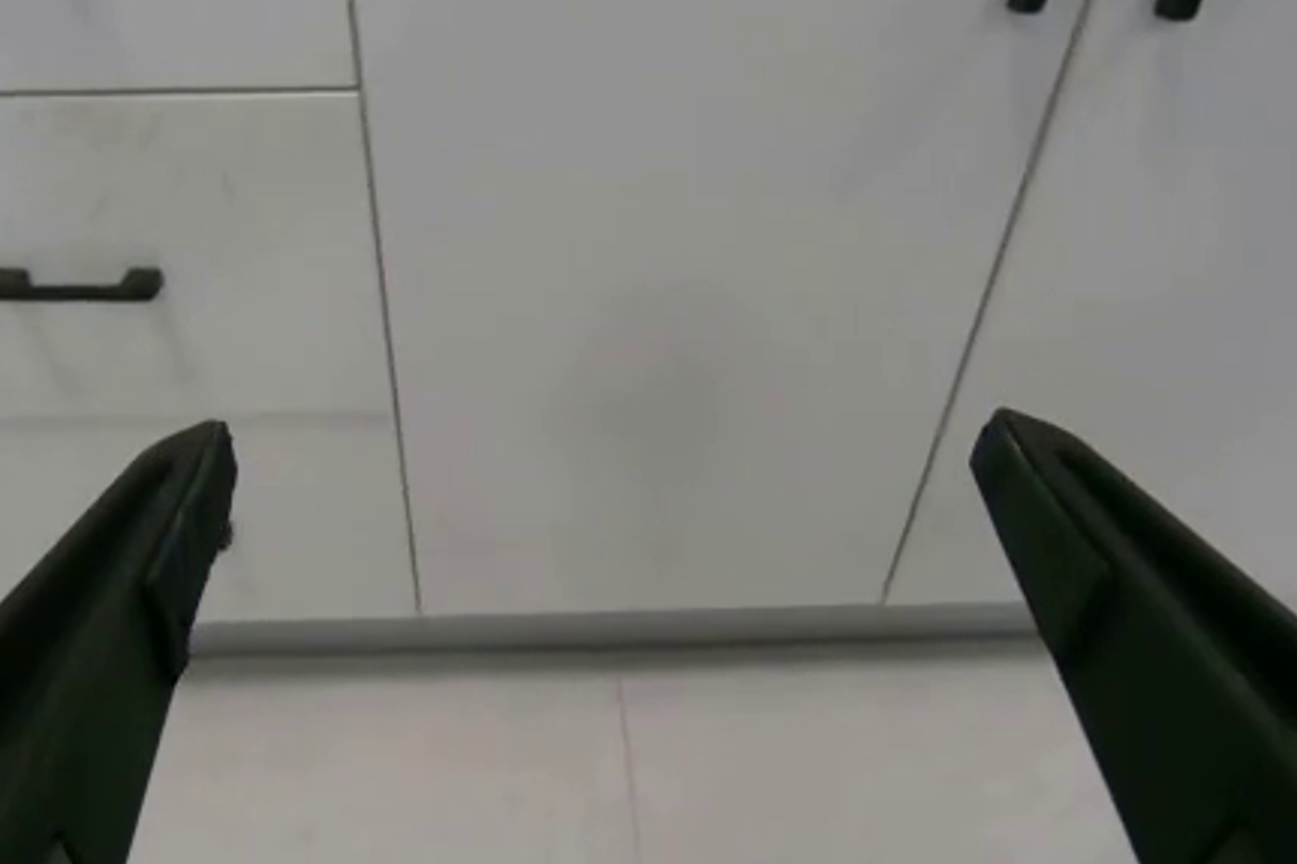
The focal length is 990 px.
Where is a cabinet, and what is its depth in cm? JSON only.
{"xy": [696, 257], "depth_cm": 60.7}
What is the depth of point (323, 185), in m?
0.573
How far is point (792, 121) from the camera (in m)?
0.555
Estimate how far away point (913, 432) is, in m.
0.699
